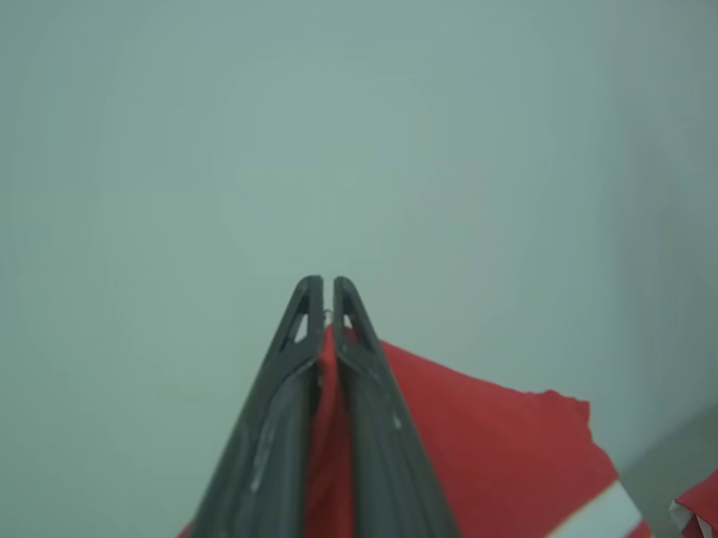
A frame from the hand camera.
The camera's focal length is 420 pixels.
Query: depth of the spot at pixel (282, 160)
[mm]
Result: 511 mm
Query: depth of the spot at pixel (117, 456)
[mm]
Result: 380 mm
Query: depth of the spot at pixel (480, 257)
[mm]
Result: 684 mm
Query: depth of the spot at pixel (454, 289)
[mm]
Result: 650 mm
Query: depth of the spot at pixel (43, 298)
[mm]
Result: 359 mm
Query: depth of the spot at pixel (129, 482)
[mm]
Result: 383 mm
